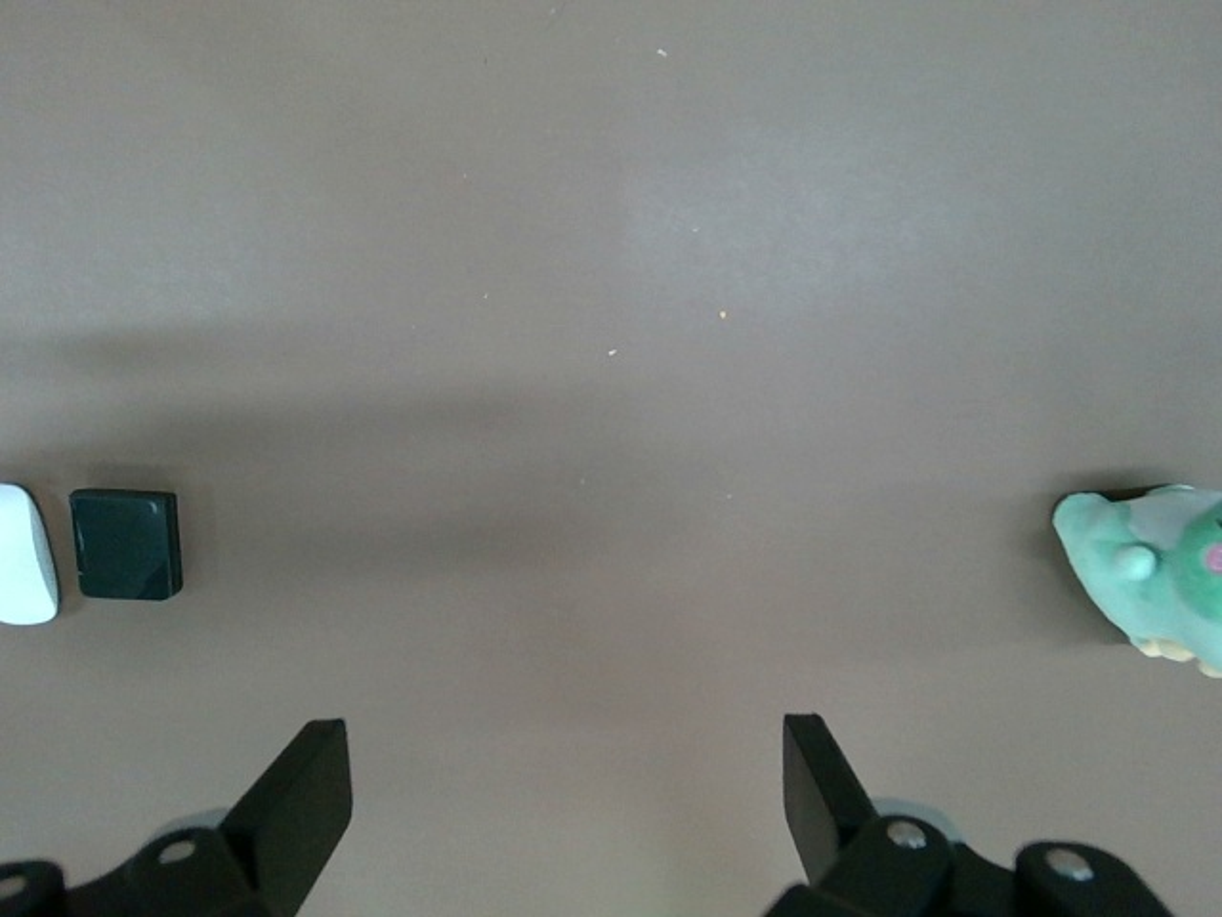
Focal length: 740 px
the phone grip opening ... 0.078 m
